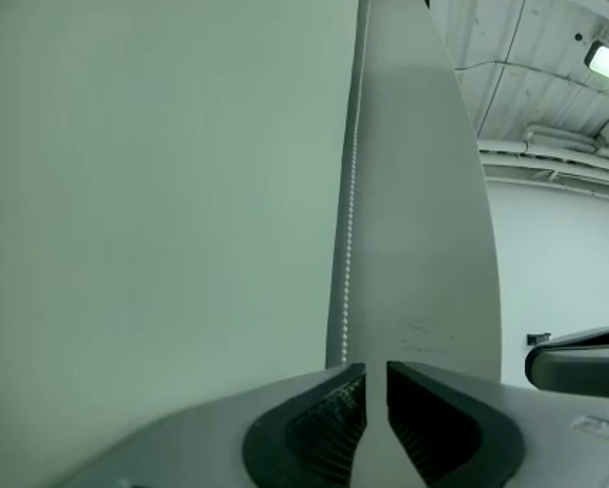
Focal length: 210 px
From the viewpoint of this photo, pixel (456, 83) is 21.9 cm away.
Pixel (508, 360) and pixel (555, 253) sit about 103.0 cm from each other.
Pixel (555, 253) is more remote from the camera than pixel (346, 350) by 83.7 cm.
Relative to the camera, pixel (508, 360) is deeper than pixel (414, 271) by 79.4 cm.
